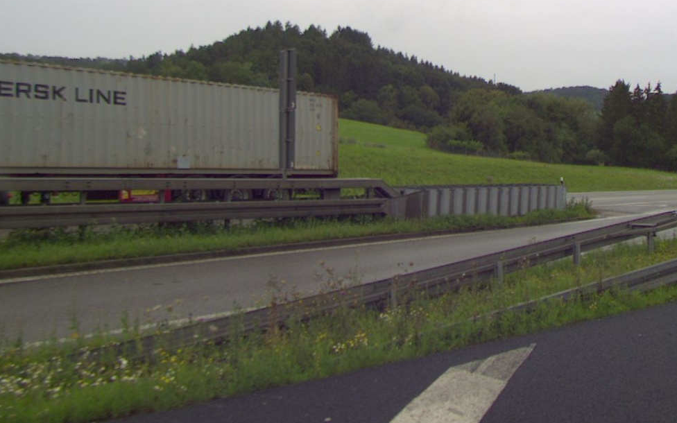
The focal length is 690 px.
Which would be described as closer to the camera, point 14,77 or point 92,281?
point 92,281

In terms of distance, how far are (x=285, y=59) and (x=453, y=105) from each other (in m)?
66.5

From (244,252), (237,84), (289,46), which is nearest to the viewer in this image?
(244,252)

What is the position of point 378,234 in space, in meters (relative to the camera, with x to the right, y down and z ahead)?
(0.84, 0.45, 14.31)

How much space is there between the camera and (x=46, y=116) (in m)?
17.2

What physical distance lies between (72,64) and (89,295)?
1079 centimetres

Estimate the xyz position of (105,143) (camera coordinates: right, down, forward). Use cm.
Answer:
(-588, -170, 1819)

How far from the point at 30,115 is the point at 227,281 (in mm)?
10205

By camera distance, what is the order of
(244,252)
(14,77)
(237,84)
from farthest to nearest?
(237,84)
(14,77)
(244,252)

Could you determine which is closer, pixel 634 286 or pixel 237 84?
pixel 634 286

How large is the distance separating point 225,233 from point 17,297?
4.67 metres

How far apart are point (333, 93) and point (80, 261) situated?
531 inches

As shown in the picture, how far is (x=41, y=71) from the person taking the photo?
1715 centimetres

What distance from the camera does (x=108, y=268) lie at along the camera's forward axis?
1033 cm

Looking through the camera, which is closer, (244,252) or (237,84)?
(244,252)

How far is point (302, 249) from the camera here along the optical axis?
41.2 feet

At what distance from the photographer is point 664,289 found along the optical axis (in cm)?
824

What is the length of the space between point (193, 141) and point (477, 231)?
8.49 meters

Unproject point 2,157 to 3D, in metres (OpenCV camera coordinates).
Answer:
(-7.71, -1.23, 16.73)

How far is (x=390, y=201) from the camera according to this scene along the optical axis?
15488 mm

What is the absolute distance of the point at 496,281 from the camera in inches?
342

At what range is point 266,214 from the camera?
44.0 feet

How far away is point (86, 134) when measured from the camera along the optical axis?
17.9 m
